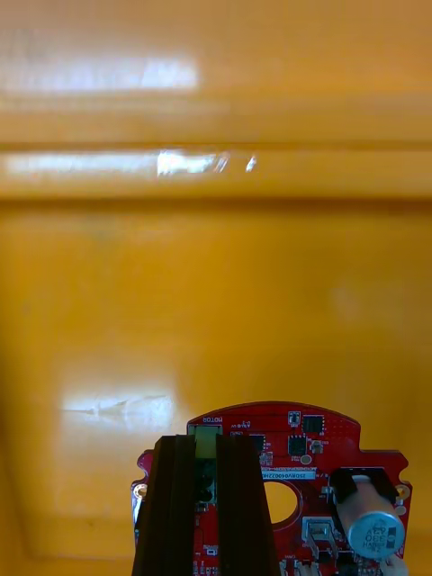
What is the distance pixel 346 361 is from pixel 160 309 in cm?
11.0

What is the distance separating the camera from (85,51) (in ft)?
0.531

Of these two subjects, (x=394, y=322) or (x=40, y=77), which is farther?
(x=394, y=322)

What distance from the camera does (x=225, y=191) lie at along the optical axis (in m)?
0.178

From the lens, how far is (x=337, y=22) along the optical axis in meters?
0.154

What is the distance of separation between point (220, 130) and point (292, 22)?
0.055 m

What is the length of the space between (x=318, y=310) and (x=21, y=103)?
184 millimetres

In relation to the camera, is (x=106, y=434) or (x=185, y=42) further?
(x=106, y=434)

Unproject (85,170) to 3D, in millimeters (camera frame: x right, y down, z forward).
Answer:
(-62, -55, 178)

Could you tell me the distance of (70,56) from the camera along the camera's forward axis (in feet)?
0.534

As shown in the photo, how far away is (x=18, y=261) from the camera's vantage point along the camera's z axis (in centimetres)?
19.4

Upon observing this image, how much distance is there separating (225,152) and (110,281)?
9.2cm

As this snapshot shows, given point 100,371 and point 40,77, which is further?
point 100,371

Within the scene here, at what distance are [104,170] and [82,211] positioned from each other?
0.025m

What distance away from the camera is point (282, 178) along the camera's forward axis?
0.572 ft

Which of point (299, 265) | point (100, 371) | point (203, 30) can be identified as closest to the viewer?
point (203, 30)

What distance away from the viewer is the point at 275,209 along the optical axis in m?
0.180

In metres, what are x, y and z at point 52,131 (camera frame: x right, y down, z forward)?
(-0.076, -0.073, 0.173)

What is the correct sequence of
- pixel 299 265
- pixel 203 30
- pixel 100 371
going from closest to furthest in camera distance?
pixel 203 30
pixel 299 265
pixel 100 371

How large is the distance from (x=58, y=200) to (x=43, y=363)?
0.098 meters

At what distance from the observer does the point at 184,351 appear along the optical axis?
0.206 metres

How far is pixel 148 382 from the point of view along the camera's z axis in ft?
0.698

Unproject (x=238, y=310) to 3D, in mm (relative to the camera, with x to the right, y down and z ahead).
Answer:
(17, 18, 197)
